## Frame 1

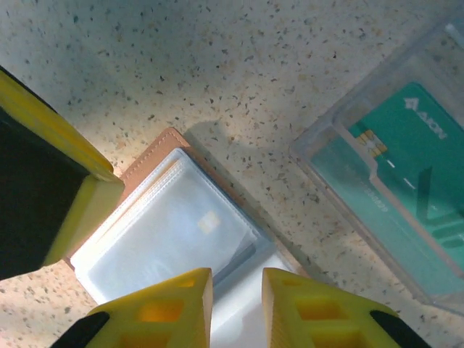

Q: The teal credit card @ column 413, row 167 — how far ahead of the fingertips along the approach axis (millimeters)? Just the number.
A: 32
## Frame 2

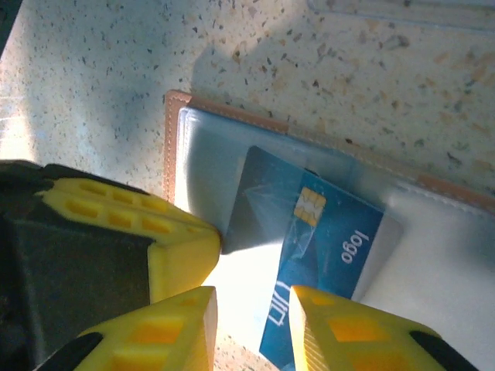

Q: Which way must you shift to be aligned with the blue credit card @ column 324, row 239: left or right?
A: right
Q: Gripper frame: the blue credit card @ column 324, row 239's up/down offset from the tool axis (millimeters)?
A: 12 up
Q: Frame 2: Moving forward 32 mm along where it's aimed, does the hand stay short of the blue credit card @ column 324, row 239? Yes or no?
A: No
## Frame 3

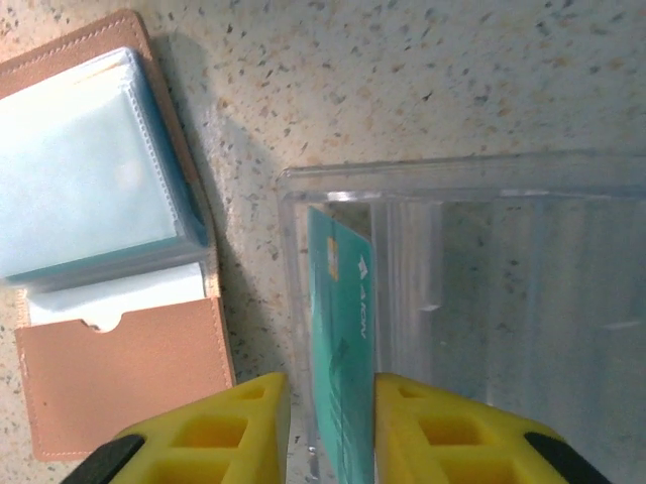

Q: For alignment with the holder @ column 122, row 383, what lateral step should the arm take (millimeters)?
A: 81 left
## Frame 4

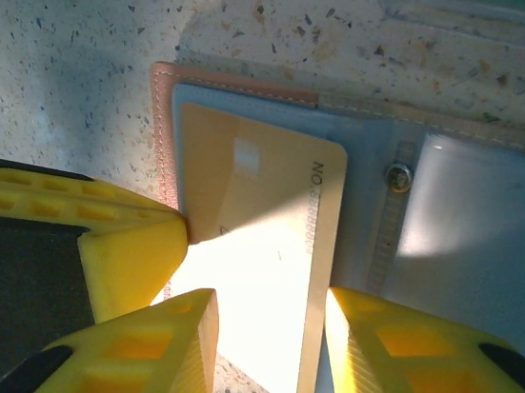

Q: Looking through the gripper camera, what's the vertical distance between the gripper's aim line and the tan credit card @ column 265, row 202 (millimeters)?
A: 20 up
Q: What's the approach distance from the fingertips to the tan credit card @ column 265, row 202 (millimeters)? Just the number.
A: 17
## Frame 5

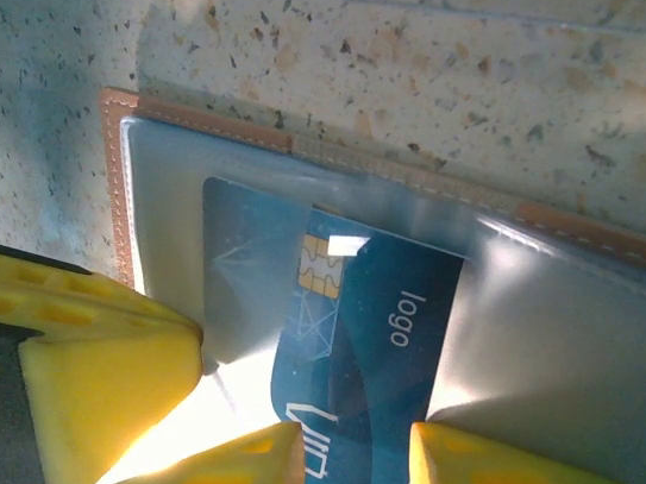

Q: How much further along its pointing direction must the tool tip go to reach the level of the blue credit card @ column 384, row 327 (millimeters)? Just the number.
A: 6
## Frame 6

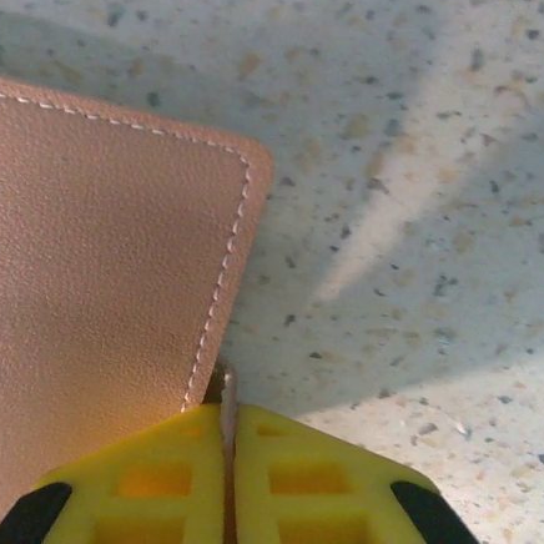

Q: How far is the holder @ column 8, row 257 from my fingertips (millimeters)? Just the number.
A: 51
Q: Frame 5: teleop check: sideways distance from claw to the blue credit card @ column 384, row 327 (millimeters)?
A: 5 right
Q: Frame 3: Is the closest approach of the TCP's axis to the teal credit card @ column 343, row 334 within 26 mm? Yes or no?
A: Yes
